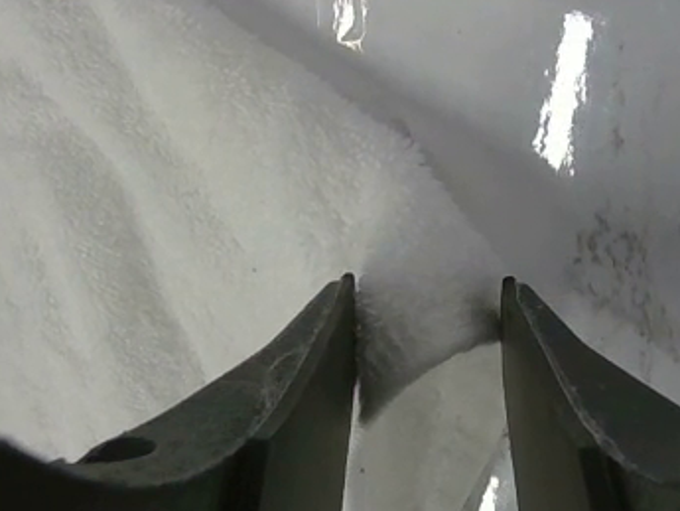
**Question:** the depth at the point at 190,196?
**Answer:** Approx. 206 mm

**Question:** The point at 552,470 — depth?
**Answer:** Approx. 87 mm

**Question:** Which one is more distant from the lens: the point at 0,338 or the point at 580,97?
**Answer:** The point at 0,338

